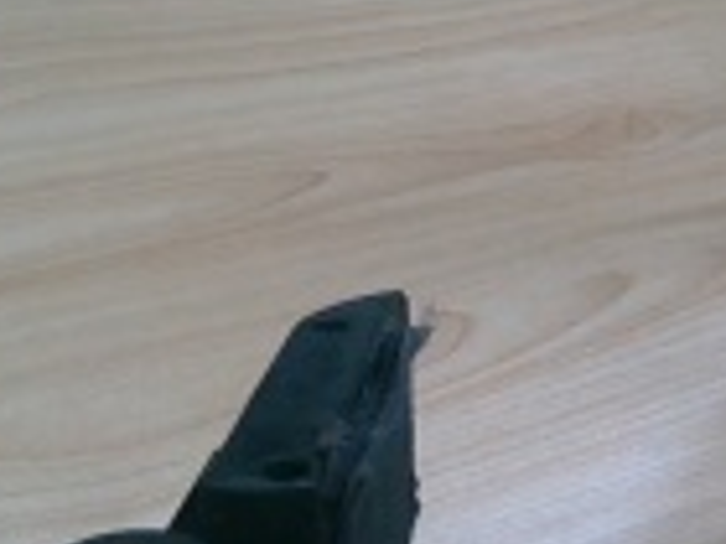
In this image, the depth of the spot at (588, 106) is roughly 0.36 meters.
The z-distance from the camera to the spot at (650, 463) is 0.27 meters.
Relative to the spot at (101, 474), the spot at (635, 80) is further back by 0.12 meters.
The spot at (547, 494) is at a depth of 0.26 meters.
